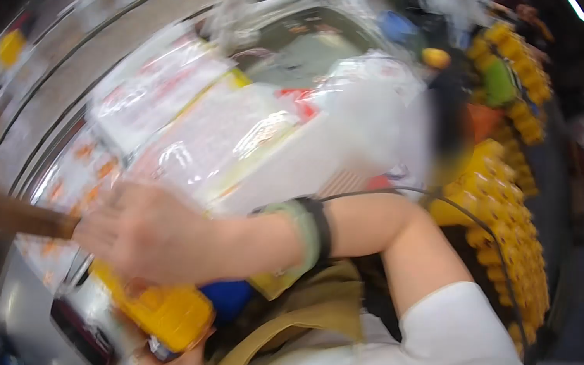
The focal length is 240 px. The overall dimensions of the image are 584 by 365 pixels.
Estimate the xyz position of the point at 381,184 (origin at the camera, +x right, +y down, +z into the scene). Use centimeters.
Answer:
(17.2, 0.3, 43.4)

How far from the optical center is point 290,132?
1.350ft

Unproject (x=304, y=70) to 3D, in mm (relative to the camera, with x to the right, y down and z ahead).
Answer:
(31, -292, 573)

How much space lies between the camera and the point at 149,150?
35.0 centimetres

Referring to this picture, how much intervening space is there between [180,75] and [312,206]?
375mm

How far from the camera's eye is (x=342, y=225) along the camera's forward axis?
8.71 inches

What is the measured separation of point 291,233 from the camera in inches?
8.14

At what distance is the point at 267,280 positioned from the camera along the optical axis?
34.8 centimetres

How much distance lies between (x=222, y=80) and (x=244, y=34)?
0.371 ft

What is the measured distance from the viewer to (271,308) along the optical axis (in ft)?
1.237

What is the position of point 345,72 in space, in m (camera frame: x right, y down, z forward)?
(0.122, -0.256, 0.503)

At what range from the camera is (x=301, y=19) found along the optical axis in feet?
1.780

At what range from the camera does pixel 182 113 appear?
38.1 centimetres

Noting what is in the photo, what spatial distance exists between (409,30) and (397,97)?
0.306m

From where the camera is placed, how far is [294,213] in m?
0.214
